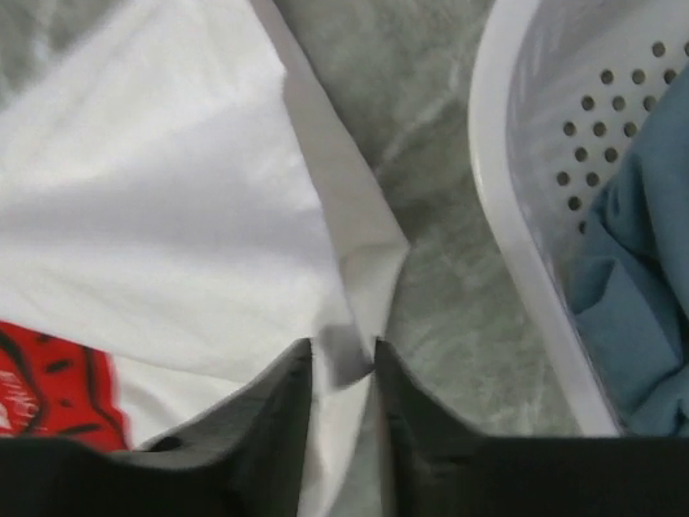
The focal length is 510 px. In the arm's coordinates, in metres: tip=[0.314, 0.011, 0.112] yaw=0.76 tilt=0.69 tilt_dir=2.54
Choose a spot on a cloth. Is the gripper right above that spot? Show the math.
Cloth: pixel (170, 214)
Going straight down, the gripper lands at: (385, 290)
Gap right in the image: about -0.084 m
Gap up in the image: about 0.037 m
Image right, in the arm's axes = (cos(yaw), sin(yaw)) = (cos(0.76), sin(0.76)) = (0.725, 0.689)
Image up, in the arm's axes = (-sin(yaw), cos(yaw)) = (-0.689, 0.725)
Move = gap right * image right + gap up * image up = -0.084 * (0.725, 0.689) + 0.037 * (-0.689, 0.725) = (-0.086, -0.031) m
Goal = tip + move = (0.314, 0.011) + (-0.086, -0.031) = (0.228, -0.020) m
Distance to move = sqrt((-0.086)^2 + (-0.031)^2) = 0.091 m
Lined up (within 0.02 m)? 0.091 >= 0.02, so no
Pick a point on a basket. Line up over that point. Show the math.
Basket: pixel (578, 58)
Going straight down, the gripper lands at: (385, 290)
Gap right in the image: about 0.080 m
Gap up in the image: about 0.098 m
Image right, in the arm's axes = (cos(yaw), sin(yaw)) = (cos(0.76), sin(0.76)) = (0.725, 0.689)
Image up, in the arm's axes = (-sin(yaw), cos(yaw)) = (-0.689, 0.725)
Move = gap right * image right + gap up * image up = 0.080 * (0.725, 0.689) + 0.098 * (-0.689, 0.725) = (-0.010, 0.126) m
Goal = tip + move = (0.314, 0.011) + (-0.010, 0.126) = (0.304, 0.137) m
Distance to move = sqrt((-0.010)^2 + 0.126^2) = 0.126 m
Lined up before the move (within 0.02 m)? 0.126 >= 0.02, so no
